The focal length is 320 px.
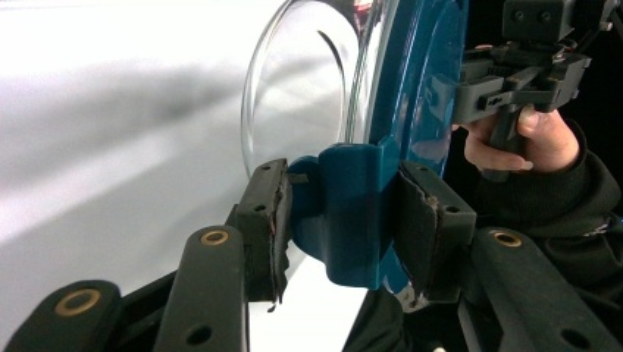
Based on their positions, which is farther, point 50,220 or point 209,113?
point 209,113

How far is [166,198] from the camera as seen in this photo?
177mm

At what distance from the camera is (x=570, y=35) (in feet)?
0.78

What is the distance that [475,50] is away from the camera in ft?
0.88

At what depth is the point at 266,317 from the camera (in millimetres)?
189

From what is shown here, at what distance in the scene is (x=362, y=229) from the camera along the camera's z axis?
0.10m

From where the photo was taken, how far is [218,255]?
63 millimetres

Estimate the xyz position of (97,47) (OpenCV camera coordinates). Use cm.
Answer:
(-12.5, -7.5, 18.5)

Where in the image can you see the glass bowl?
[294, 88]

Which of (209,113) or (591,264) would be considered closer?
(209,113)

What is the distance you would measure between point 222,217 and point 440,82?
0.15 metres

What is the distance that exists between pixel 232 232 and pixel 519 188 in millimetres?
350

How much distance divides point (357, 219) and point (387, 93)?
3.9 cm

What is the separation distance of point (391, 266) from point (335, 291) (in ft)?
0.43

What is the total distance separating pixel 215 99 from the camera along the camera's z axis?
0.762 ft

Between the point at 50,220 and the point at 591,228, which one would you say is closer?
the point at 50,220

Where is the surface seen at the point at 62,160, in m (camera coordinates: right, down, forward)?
(-0.118, -0.007, 0.150)

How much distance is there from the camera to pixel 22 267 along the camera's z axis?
0.412ft
